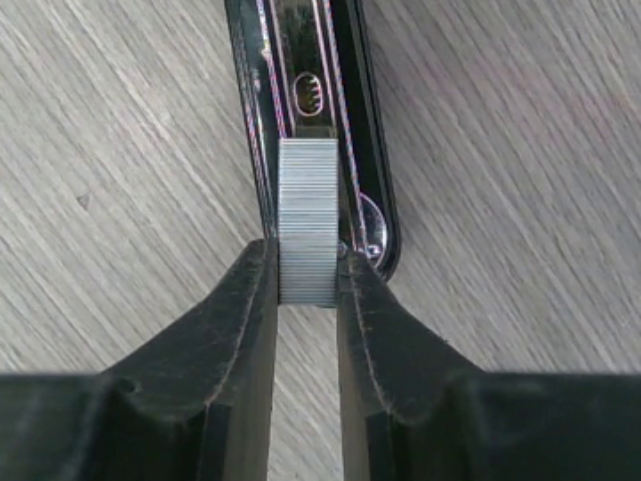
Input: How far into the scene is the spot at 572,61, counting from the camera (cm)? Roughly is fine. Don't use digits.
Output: Eighteen centimetres.
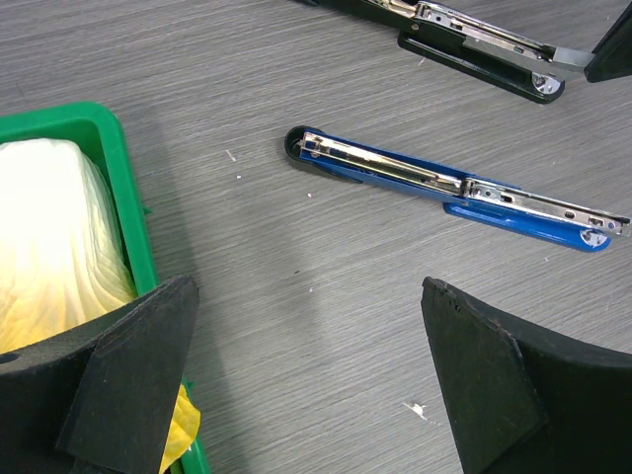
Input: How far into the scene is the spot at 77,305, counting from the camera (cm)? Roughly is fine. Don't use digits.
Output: Twenty centimetres.
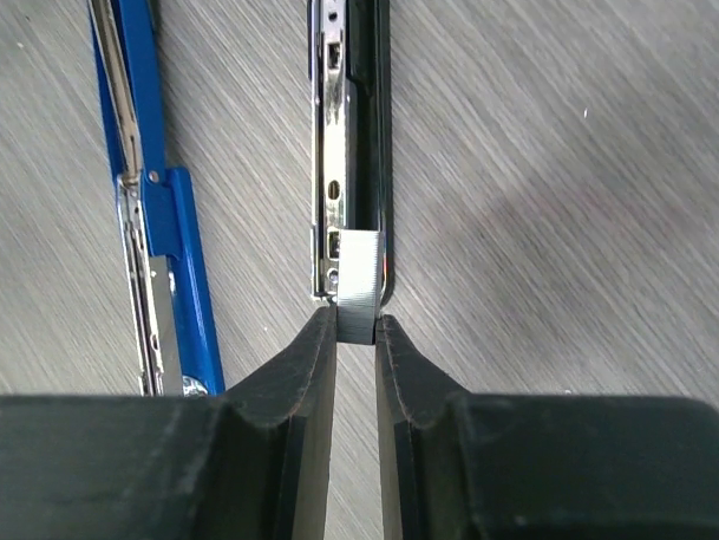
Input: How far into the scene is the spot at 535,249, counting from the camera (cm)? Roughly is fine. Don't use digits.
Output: Twenty centimetres.
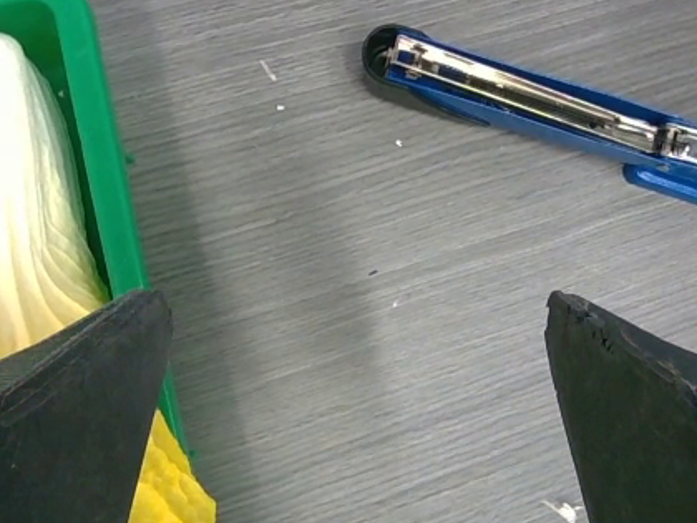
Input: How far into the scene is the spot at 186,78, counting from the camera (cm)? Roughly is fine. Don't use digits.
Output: Twenty-nine centimetres.
